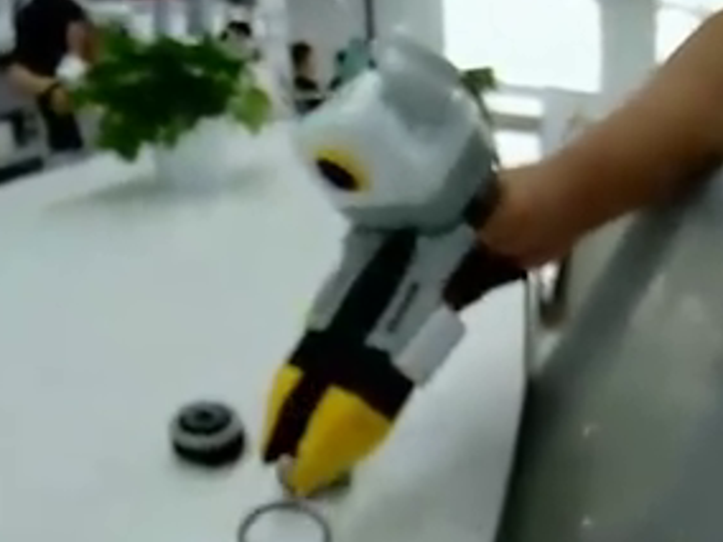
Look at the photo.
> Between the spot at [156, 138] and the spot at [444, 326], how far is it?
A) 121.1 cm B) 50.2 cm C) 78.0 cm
C) 78.0 cm
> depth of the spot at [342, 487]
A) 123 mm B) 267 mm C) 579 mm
B) 267 mm
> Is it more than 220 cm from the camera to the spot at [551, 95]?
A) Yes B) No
A) Yes
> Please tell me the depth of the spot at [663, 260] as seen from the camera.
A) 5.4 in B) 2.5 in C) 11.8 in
C) 11.8 in
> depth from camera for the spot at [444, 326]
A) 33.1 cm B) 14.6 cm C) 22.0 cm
C) 22.0 cm
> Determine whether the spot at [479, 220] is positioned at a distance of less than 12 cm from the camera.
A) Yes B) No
B) No
